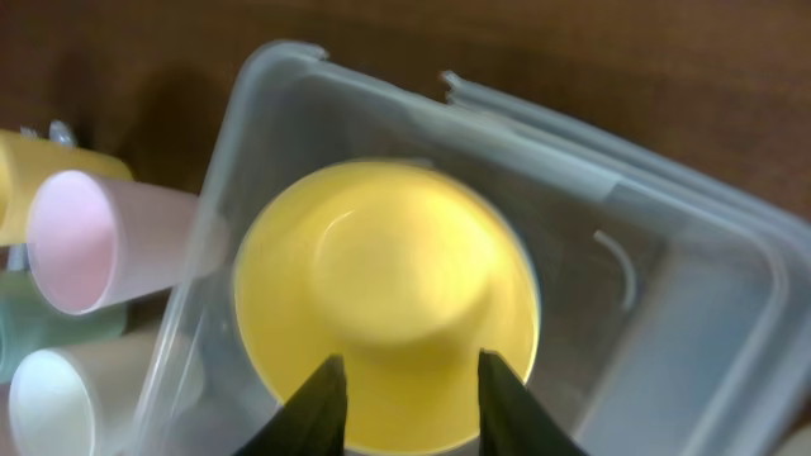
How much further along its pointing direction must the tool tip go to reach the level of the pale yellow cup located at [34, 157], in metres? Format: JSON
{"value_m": 0.174}
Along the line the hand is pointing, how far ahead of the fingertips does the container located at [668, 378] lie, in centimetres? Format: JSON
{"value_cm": 7.3}
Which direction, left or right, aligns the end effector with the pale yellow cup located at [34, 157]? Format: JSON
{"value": "left"}
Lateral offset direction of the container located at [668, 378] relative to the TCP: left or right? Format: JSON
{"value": "right"}
